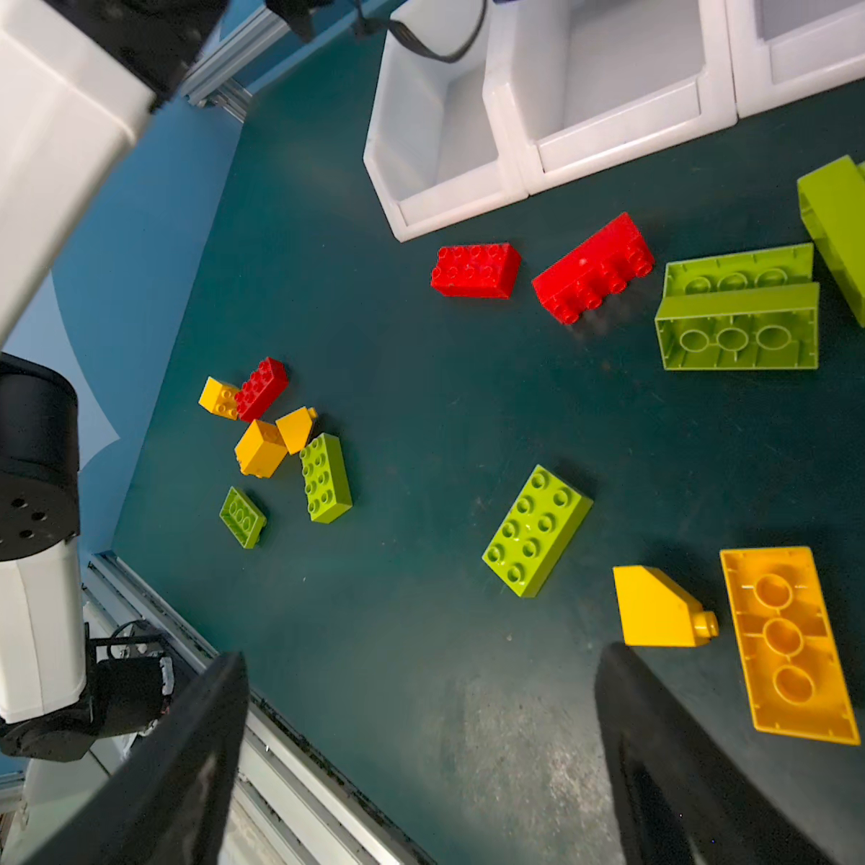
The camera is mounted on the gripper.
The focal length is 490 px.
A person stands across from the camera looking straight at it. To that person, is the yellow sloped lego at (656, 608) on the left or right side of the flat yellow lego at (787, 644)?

right

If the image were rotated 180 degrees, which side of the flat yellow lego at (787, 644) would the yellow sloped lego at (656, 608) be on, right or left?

right

